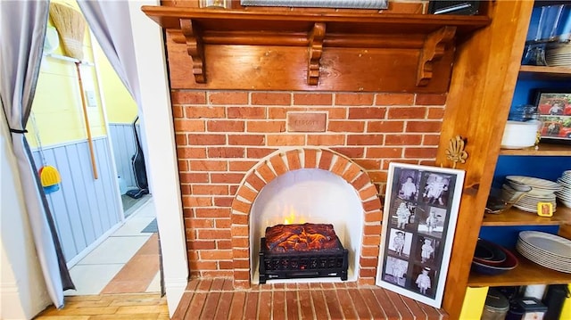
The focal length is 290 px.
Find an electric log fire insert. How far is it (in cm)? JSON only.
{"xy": [302, 252], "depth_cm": 162.7}
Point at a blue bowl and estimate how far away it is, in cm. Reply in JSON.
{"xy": [496, 266], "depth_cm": 146.1}
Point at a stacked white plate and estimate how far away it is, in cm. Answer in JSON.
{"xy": [533, 194], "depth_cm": 143.9}
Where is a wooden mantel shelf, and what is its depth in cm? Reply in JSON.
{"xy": [318, 46], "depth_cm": 129.2}
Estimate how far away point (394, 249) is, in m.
1.588
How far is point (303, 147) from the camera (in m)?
1.511
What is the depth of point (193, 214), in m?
1.588
